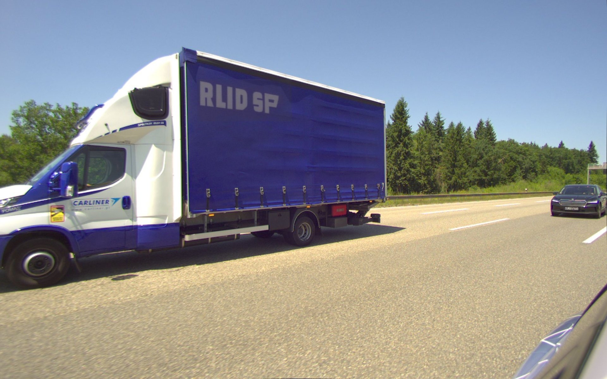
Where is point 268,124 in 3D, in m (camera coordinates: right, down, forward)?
(-0.67, -1.29, 6.84)

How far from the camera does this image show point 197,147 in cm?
600

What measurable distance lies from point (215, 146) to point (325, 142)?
3.03 metres

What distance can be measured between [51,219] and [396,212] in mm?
16376

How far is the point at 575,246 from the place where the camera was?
7857mm

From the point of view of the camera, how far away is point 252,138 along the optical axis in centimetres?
655

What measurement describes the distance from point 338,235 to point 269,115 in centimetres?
424

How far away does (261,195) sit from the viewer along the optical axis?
6.74 metres

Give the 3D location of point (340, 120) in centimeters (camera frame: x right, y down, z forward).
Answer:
(109, -169, 838)

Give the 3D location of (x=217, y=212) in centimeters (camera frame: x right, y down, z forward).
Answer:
(-159, 50, 610)

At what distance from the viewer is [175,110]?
18.8ft

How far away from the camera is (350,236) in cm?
923

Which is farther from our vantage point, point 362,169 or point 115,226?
point 362,169

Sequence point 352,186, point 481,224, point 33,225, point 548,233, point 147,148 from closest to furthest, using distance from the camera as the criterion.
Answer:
point 33,225 → point 147,148 → point 352,186 → point 548,233 → point 481,224

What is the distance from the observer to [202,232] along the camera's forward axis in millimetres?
6008

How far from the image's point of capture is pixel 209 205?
6.14 m

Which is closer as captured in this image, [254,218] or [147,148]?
[147,148]

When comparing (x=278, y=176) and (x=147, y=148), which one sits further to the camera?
(x=278, y=176)

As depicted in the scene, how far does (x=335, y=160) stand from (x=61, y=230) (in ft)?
19.3

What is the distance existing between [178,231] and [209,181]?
3.48 feet

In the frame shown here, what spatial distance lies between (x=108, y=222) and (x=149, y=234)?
669 mm

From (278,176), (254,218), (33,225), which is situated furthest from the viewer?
(254,218)

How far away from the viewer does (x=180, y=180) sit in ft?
19.2
